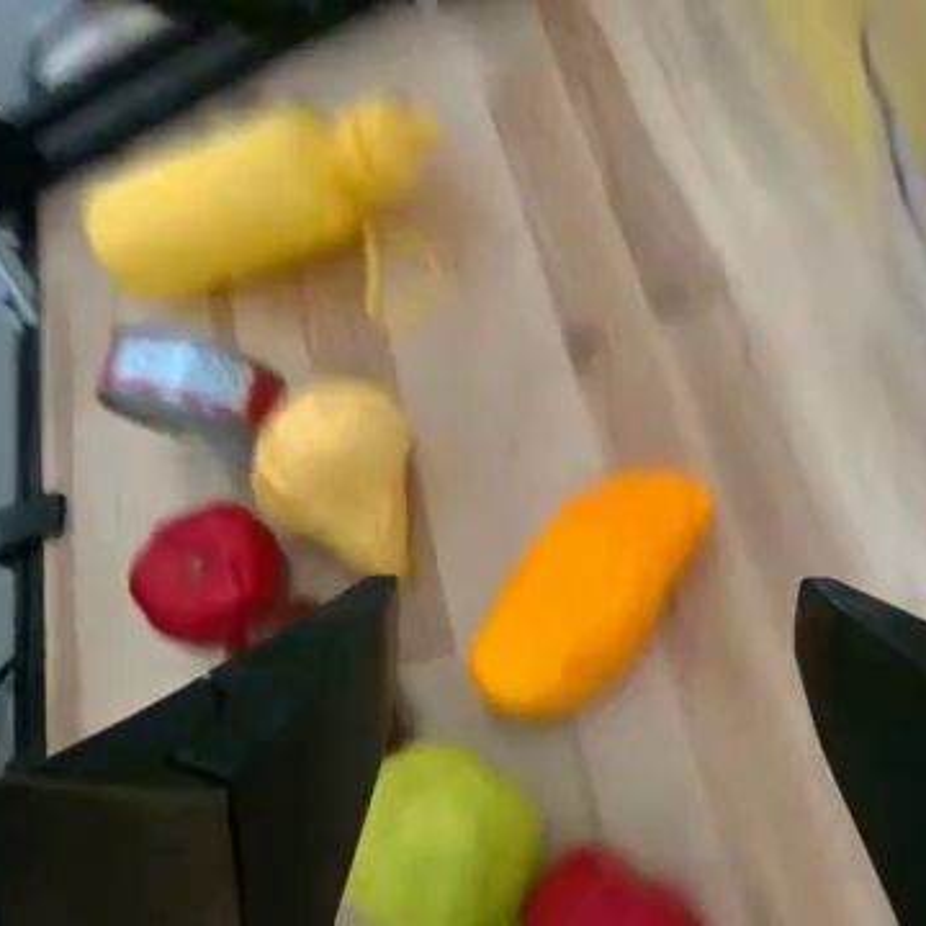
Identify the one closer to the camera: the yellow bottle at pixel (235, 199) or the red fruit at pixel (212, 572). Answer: red fruit
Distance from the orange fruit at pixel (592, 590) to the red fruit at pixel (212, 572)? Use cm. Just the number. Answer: 16.9
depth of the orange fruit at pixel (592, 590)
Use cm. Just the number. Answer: 30.8
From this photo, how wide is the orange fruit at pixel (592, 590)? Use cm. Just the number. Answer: 5.8
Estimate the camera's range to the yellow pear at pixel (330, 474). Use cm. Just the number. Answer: 35.1
